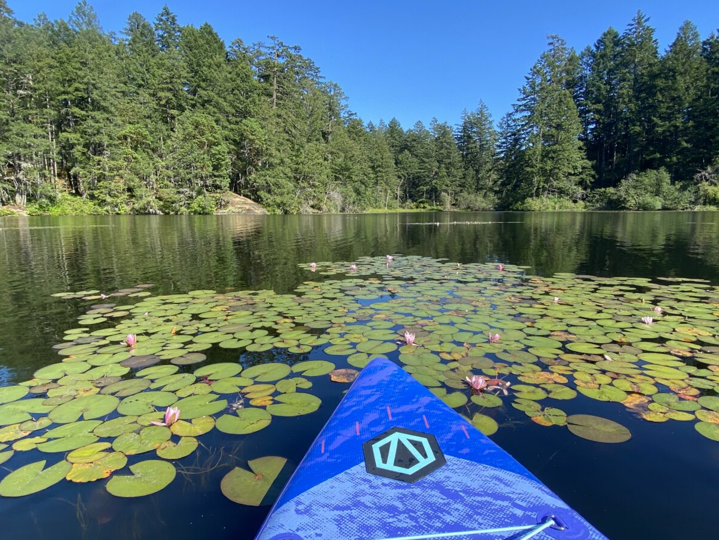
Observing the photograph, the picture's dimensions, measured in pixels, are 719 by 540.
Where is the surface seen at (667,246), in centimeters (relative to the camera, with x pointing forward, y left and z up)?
(1089, -930, 71)

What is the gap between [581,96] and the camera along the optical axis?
1852 inches

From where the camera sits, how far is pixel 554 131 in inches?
1629

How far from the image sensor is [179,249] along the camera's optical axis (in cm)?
1063

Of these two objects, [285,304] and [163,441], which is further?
[285,304]

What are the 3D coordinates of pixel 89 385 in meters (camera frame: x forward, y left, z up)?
(2.86, 2.15, -0.91)

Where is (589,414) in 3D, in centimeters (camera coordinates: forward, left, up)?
(250, -159, -100)

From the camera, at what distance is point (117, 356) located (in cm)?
339

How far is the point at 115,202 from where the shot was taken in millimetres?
28832

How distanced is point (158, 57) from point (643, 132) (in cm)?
5359

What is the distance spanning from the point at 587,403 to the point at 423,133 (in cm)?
6329

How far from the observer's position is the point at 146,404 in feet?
8.48

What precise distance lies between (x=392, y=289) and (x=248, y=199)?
3181 centimetres

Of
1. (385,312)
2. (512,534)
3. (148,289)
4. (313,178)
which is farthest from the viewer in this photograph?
(313,178)

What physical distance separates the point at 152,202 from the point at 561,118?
141 feet

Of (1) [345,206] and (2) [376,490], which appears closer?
(2) [376,490]

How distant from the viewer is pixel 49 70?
30205mm

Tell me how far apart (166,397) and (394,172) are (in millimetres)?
55823

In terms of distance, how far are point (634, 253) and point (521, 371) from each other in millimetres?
9175

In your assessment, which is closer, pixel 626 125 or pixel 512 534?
pixel 512 534

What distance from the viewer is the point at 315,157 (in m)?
38.2

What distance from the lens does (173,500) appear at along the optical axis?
1.81 metres

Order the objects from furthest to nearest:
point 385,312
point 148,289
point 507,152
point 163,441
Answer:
point 507,152
point 148,289
point 385,312
point 163,441
